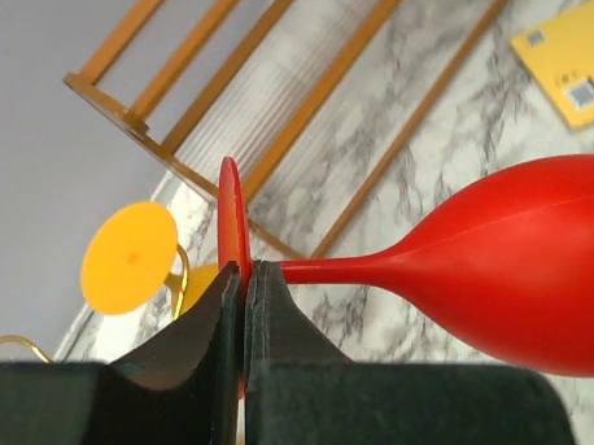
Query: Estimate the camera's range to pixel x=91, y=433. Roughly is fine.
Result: Somewhere near 3 cm.
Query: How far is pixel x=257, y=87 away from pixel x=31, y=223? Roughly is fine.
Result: That's roughly 37 cm.
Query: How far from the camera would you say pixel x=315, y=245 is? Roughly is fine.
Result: About 64 cm.
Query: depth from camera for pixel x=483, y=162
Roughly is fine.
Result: That's 60 cm.
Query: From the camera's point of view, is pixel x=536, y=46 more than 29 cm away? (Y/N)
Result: Y
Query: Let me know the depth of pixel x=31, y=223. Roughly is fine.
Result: About 62 cm from the camera.
